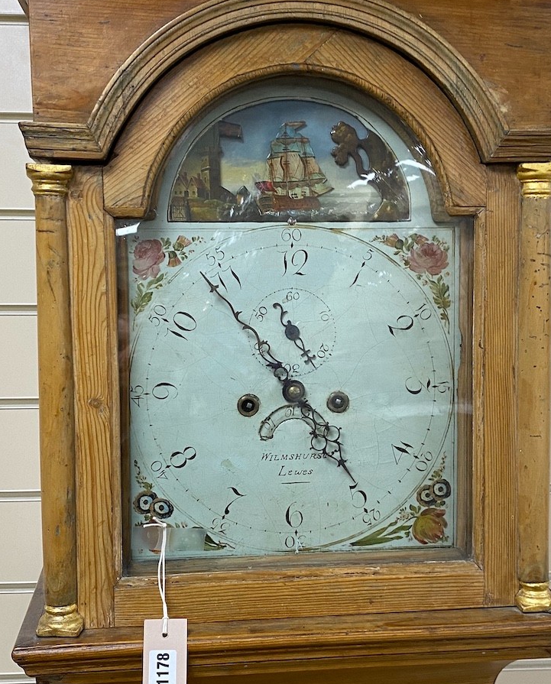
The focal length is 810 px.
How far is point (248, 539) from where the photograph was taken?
104 centimetres

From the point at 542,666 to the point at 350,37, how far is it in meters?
1.23

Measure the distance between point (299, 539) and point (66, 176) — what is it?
53 cm

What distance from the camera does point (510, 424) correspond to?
1025mm

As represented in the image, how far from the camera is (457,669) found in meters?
1.07

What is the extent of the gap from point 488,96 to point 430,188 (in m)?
0.13

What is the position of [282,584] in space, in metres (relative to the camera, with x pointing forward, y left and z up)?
(1.02, -0.01, -0.30)

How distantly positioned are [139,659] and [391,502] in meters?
0.36

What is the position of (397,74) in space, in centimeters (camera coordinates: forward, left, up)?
(98, -15, 33)

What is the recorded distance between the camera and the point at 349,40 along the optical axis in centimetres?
97

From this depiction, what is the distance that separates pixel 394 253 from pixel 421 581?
0.42 m

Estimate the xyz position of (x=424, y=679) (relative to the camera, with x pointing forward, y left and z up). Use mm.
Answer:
(1081, -197, -444)

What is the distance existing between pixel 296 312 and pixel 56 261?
0.98ft

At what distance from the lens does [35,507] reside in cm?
148

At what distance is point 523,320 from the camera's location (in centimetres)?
100

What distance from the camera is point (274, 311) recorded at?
3.35ft

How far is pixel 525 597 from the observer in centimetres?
103

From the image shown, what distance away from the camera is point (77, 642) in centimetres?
98
